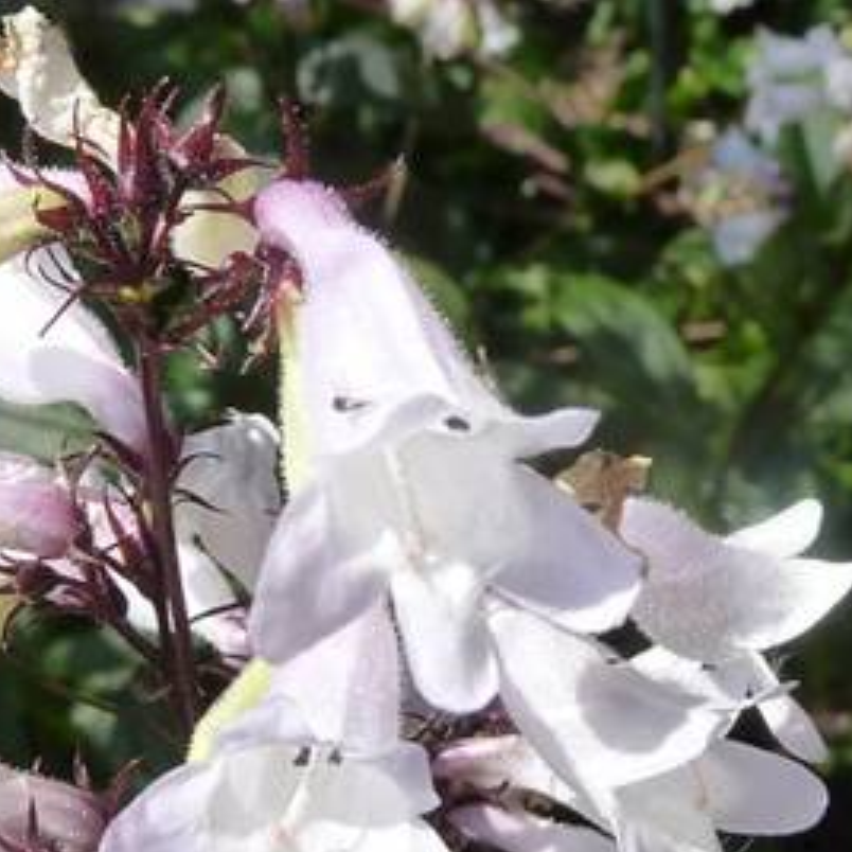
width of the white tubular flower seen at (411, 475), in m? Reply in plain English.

The span of the white tubular flower seen at (411, 475) from edge to edge is 0.017 m.

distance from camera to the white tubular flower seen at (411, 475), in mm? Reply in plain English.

The white tubular flower seen at (411, 475) lies at roughly 171 mm from the camera.

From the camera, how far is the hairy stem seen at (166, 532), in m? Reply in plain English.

The z-distance from the camera to the hairy stem seen at (166, 532) is 0.190 m.

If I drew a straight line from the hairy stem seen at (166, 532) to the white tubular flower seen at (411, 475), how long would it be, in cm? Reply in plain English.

The distance from the hairy stem seen at (166, 532) to the white tubular flower seen at (411, 475) is 2.2 cm.

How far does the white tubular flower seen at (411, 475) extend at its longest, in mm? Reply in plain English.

The physical length of the white tubular flower seen at (411, 475) comes to roughly 28 mm.

